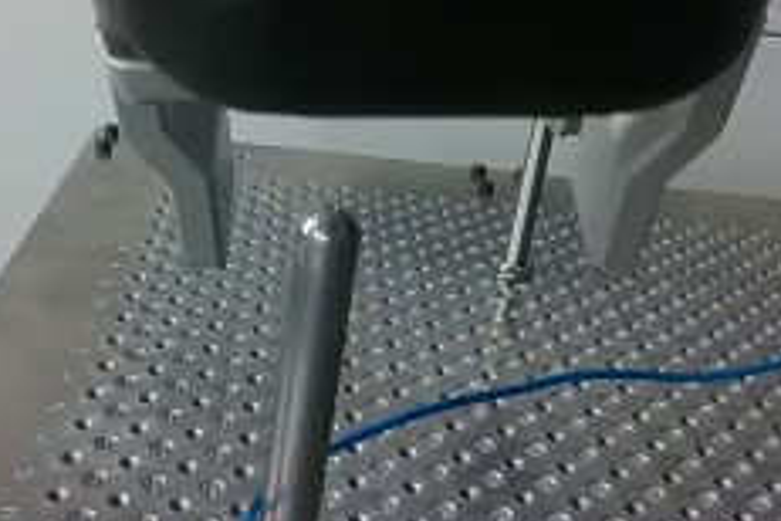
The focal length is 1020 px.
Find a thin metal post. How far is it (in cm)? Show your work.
Location: (322, 279)
Endpoints: (279, 383), (336, 391)
Size in pixels = √((336 − 279)² + (391 − 383)²) = 58 px
Real size ≈ 1.1 cm
Distance = focal length × real size ÷ size in pixels = 1020 × 1.1 ÷ 58 = 19.3 cm
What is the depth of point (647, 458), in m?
0.400
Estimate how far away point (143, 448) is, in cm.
36.7
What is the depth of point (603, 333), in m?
0.491
